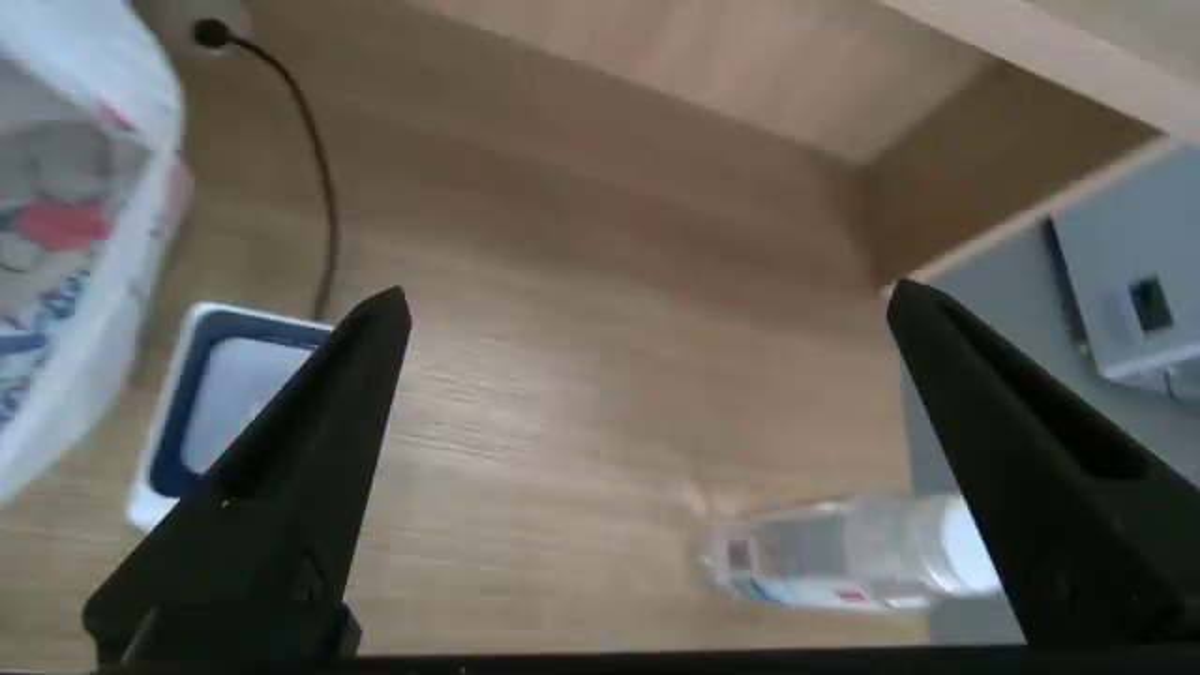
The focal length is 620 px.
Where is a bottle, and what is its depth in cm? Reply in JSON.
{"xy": [859, 554], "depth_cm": 28.0}
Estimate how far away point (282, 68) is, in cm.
43.2
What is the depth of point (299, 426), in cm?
8.3
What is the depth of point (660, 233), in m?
0.50
